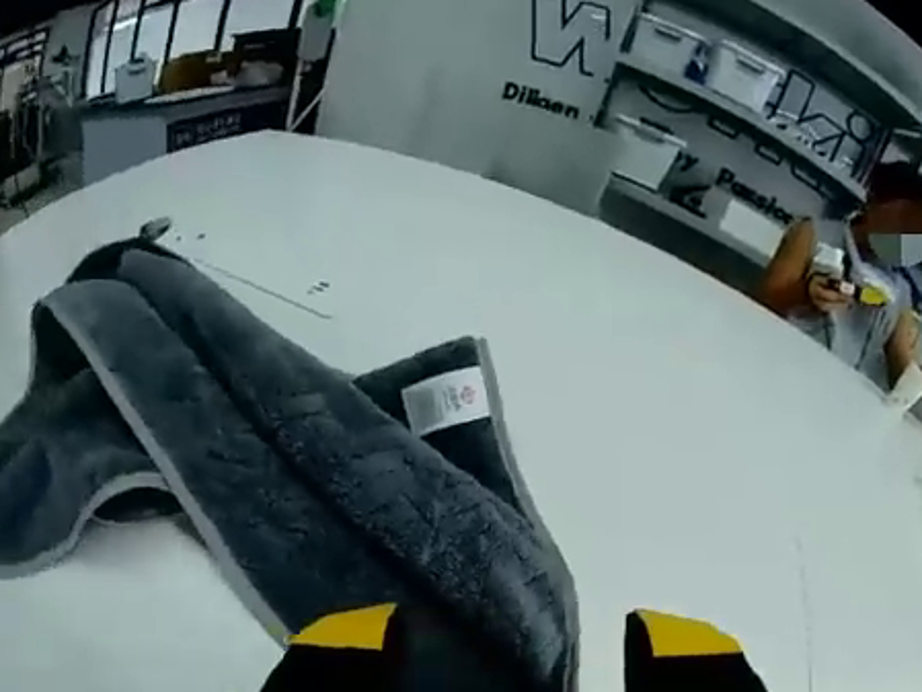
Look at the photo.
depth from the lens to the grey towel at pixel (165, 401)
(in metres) approximately 0.179 m
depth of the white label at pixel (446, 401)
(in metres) approximately 0.253 m
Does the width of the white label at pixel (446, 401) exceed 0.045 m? no
